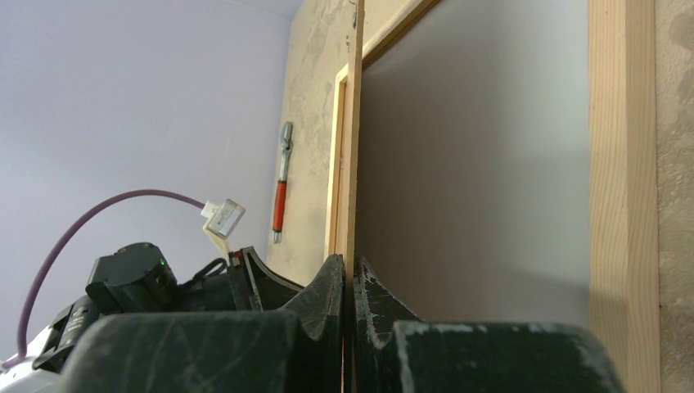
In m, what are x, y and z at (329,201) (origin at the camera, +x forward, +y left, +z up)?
(0.438, 0.030, 0.000)

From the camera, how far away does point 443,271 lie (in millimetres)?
257

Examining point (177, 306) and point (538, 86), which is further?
point (177, 306)

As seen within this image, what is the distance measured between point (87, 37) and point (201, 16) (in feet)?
0.751

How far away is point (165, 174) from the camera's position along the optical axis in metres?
0.782

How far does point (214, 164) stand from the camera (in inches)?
32.34

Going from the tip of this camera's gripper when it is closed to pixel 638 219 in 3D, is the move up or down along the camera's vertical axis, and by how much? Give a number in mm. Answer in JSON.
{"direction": "up", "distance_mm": 19}

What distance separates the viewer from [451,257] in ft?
0.822

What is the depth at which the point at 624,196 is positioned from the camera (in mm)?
149

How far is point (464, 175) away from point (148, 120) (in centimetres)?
75.1

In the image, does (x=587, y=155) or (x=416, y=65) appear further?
(x=416, y=65)

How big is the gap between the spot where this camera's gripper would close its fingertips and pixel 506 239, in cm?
10.9

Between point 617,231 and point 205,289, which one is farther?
point 205,289

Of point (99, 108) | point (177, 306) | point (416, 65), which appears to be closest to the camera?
point (416, 65)

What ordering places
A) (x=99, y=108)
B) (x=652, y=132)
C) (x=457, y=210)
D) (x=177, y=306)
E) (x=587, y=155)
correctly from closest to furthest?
(x=652, y=132) < (x=587, y=155) < (x=457, y=210) < (x=177, y=306) < (x=99, y=108)

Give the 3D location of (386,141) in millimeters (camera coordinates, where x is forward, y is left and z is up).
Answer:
(354, -33, 60)

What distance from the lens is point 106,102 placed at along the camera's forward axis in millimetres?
732

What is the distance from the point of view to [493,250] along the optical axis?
215mm

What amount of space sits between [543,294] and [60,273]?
0.880m

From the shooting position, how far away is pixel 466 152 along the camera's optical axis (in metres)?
0.246

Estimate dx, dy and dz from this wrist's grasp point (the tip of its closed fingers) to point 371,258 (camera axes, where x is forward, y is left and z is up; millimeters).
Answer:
(215, -20, -32)

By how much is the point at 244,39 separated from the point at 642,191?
0.871m

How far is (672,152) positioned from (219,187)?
0.818m

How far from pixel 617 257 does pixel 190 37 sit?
2.914ft

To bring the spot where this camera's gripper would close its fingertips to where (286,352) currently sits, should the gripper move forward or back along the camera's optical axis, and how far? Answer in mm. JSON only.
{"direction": "back", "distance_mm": 116}

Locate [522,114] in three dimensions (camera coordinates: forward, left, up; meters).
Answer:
(0.204, -0.098, 0.050)

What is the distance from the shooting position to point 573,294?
0.168 metres
